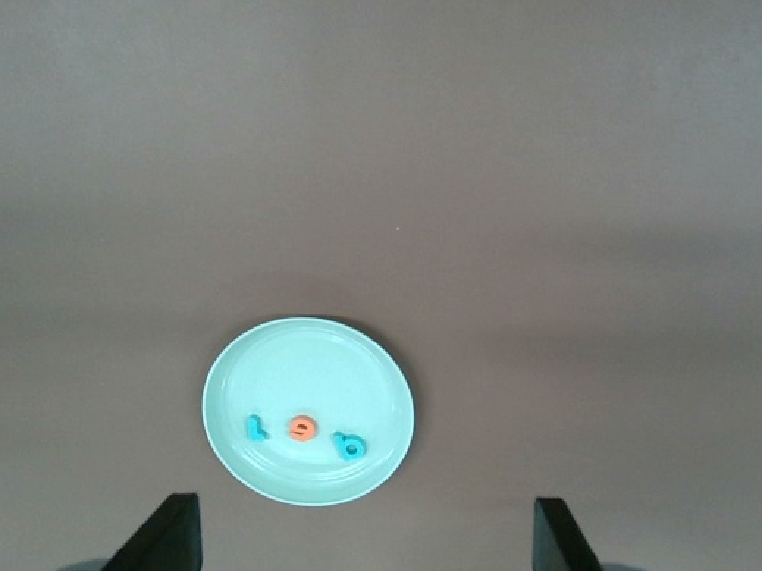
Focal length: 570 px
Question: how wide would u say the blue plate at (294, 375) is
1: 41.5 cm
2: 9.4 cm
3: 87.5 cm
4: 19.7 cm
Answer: 4

